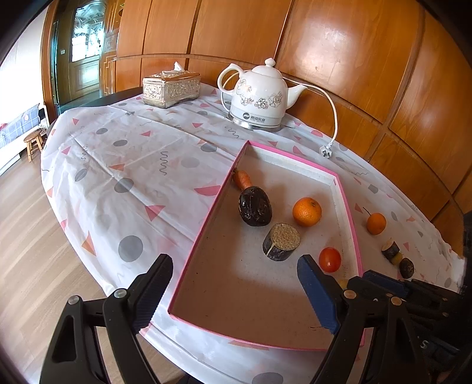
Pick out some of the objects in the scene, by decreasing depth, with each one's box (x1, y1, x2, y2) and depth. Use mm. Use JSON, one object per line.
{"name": "silver tissue box", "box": [143, 62, 201, 108], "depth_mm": 413}
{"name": "white ceramic electric kettle", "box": [217, 58, 306, 128], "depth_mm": 371}
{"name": "orange carrot", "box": [233, 169, 252, 191], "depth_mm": 246}
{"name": "dark cylindrical vegetable piece", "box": [239, 186, 272, 227], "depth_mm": 200}
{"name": "dark cylindrical vegetable piece", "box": [263, 223, 301, 261], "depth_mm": 180}
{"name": "red cherry tomato", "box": [319, 247, 341, 273], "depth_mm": 177}
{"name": "shallow pink-edged box", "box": [168, 141, 362, 350], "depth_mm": 160}

